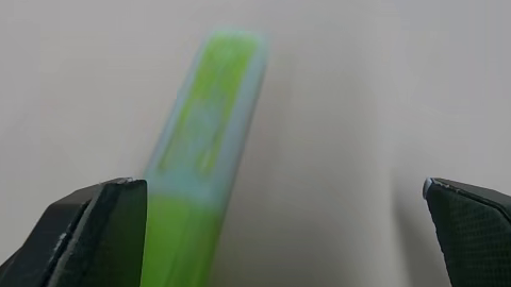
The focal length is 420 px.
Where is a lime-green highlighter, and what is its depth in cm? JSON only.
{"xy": [192, 170], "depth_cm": 11.8}
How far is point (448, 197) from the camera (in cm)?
9.1
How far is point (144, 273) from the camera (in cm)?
10.0
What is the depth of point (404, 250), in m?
0.110
